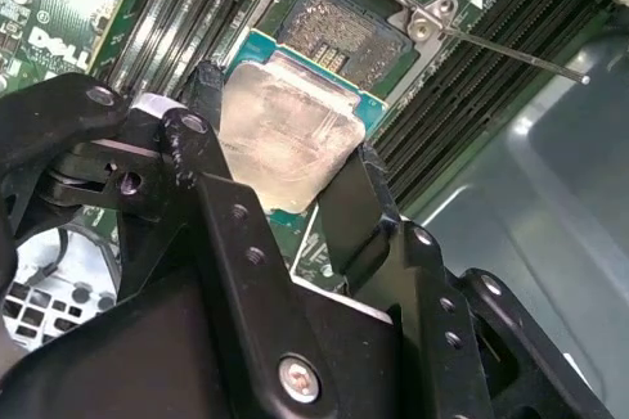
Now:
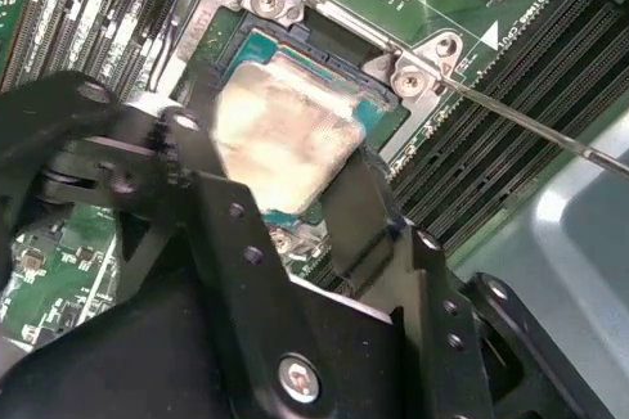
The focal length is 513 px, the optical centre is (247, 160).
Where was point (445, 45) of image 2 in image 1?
[446, 5]
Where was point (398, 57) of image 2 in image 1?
[413, 11]
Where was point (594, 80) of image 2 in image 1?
[550, 32]
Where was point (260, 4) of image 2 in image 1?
out of view
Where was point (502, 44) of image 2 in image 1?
[485, 5]
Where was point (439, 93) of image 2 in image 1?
[441, 39]
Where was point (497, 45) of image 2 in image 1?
[482, 6]
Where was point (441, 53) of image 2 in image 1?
[443, 10]
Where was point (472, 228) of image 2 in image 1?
[463, 147]
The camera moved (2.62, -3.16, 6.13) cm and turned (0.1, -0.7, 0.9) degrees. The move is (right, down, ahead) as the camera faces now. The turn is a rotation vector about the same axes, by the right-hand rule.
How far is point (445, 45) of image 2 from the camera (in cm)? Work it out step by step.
Same point in image 1: (446, 5)
Lens distortion: small
Corrected for the turn = (446, 5) rotated by (-0.1, 0.7, -0.9) degrees = (451, 2)
Parallax in y = 2 - 45 = -43 px
Pixels from centre = 2 - 160 = -158 px
Depth = (focal length * move down - pixels from centre * move ahead) / parallax = (513 * (-3.16) - (-158) * 6.13) / (-43) = (-1621.08 - (-968.54)) / (-43) = -652.54 / (-43) = 15.2 cm
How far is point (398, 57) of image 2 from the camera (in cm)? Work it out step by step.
Same point in image 1: (413, 11)
Lens distortion: small
Corrected for the turn = (413, 11) rotated by (-0.1, 0.7, -0.9) degrees = (417, 9)
Parallax in y = 9 - 57 = -48 px
Pixels from centre = 9 - 160 = -151 px
Depth = (focal length * move down - pixels from centre * move ahead) / parallax = (513 * (-3.16) - (-151) * 6.13) / (-48) = (-1621.08 - (-925.63)) / (-48) = -695.45 / (-48) = 14.5 cm
